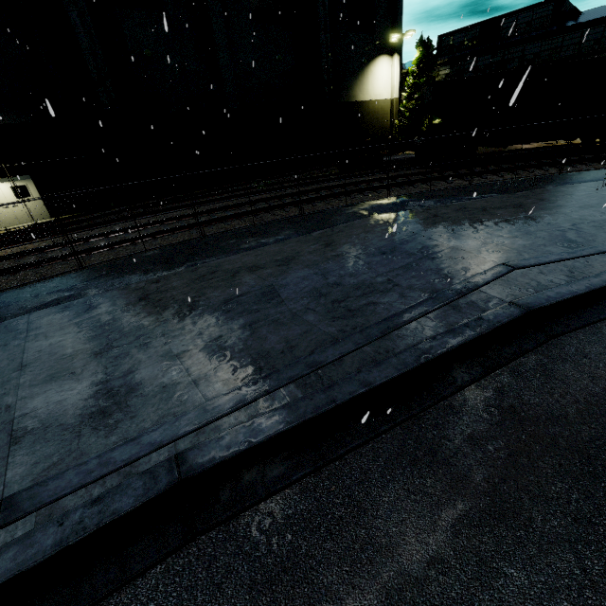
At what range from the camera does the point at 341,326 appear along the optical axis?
4727 mm

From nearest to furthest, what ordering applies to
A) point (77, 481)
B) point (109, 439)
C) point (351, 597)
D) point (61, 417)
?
1. point (351, 597)
2. point (77, 481)
3. point (109, 439)
4. point (61, 417)

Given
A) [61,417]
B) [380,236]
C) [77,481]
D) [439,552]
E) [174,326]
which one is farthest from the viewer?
[380,236]

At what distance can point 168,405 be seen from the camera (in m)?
3.67

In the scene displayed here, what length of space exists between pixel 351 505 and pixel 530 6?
41.8 meters

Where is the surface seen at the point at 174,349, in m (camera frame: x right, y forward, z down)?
(-1.98, 4.68, 0.72)

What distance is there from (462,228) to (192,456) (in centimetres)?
815

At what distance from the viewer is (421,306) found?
4914mm

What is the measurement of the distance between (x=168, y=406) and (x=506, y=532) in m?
3.52

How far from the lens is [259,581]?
2320 millimetres

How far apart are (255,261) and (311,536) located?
19.9ft

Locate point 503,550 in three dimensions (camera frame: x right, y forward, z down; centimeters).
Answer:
(153, 232, 189)

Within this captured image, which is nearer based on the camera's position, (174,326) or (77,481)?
(77,481)

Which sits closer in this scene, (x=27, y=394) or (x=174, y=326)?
(x=27, y=394)

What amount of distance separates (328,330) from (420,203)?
9455 mm

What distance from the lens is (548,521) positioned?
8.02 ft

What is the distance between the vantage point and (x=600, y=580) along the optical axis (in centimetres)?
211

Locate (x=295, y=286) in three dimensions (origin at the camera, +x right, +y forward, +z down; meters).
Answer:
(-0.14, 6.15, -0.34)

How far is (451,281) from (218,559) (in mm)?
5240

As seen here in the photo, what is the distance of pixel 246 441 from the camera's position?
3.09m

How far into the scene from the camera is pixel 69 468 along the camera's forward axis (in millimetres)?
3045

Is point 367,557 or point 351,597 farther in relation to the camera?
point 367,557

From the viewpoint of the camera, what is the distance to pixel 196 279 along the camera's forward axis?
707 centimetres
